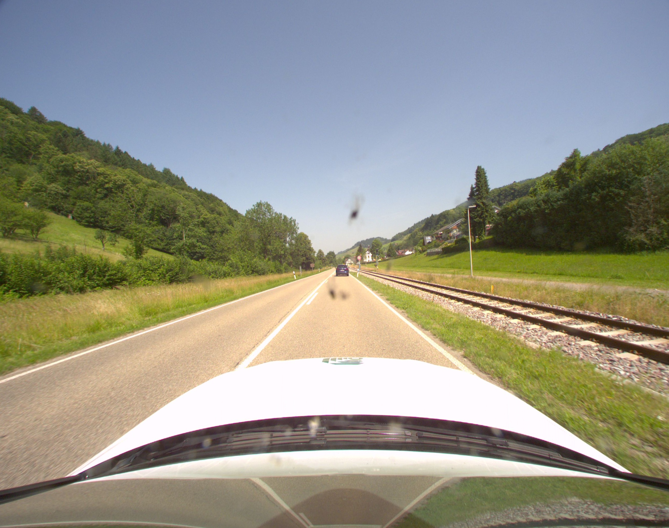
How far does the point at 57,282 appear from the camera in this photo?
68.0 ft

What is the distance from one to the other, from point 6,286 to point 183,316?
2231cm

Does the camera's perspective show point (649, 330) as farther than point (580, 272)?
No

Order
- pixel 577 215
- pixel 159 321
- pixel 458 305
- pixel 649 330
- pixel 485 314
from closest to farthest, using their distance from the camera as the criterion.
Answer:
pixel 649 330, pixel 159 321, pixel 485 314, pixel 458 305, pixel 577 215

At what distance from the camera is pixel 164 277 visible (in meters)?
28.9

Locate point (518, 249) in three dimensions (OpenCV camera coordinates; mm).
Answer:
(31098, -2171, 43521)

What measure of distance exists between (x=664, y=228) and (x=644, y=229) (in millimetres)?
1835

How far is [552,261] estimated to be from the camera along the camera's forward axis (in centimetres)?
2976

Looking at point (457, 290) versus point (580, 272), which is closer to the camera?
point (457, 290)

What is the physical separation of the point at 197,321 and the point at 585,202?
45.2 metres

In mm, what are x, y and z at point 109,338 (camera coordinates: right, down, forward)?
(-5175, 1698, 5635)

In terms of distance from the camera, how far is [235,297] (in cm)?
1347

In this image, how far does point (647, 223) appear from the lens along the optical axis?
2553cm

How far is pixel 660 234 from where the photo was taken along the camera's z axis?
2403 centimetres

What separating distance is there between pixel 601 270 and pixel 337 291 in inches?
895

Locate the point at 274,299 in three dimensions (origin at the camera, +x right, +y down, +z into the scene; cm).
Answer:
(-313, 176, 1203)

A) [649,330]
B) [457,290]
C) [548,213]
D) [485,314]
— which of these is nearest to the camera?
[649,330]

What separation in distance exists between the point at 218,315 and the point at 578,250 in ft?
138

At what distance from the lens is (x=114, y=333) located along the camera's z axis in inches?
239

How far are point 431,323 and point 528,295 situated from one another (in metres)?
8.73

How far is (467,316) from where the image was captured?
7900mm

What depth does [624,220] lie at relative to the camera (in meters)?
26.7
